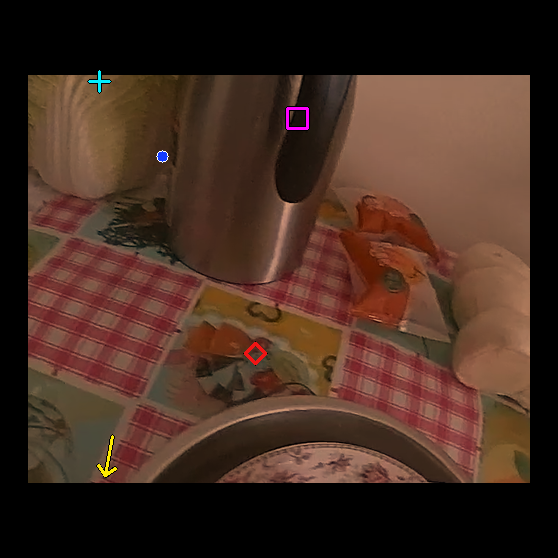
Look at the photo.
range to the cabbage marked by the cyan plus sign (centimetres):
29
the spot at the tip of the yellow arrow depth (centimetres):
23
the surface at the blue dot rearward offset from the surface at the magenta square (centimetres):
16
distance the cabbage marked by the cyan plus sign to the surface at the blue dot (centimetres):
10
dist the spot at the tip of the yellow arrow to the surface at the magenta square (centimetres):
22
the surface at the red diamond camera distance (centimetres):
32
